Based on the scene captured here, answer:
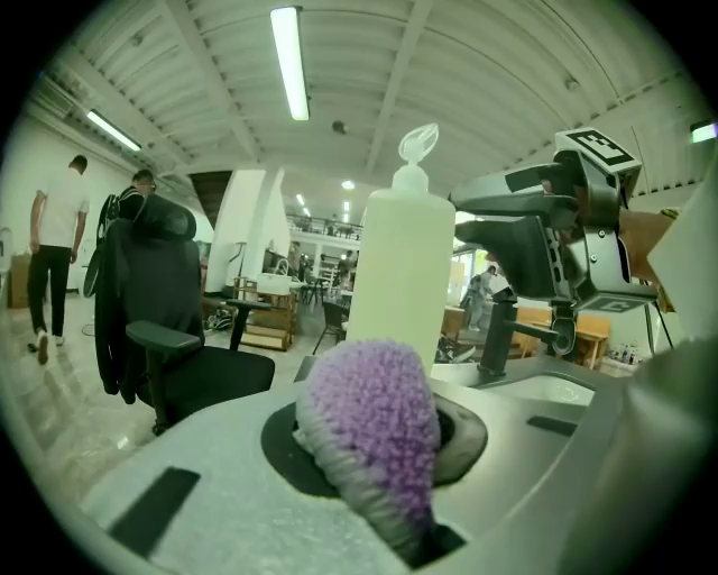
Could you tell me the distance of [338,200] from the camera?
4.177 meters

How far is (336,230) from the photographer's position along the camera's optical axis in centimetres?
408.3

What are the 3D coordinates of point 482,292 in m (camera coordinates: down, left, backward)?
(0.118, -3.270, -4.171)

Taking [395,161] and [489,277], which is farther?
[489,277]

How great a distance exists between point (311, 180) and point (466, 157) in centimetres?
356.5

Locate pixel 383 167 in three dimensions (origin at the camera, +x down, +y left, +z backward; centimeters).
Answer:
(-207.2, -31.3, -256.1)

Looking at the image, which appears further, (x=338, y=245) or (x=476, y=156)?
(x=338, y=245)

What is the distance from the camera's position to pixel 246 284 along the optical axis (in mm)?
1973

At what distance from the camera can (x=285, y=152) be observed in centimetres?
227.9

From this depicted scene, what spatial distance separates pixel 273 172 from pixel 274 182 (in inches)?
8.21

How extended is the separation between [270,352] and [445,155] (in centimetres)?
351.3

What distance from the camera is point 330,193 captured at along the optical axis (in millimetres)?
4075

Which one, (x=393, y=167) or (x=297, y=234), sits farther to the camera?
(x=297, y=234)

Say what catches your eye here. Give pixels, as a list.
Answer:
- bottle [405,264]
- cloth [369,432]
- dark faucet [494,331]

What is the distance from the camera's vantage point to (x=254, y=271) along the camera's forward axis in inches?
89.19

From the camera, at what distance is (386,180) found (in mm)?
2622

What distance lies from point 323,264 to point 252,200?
213.8cm

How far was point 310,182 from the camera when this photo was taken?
3892 millimetres
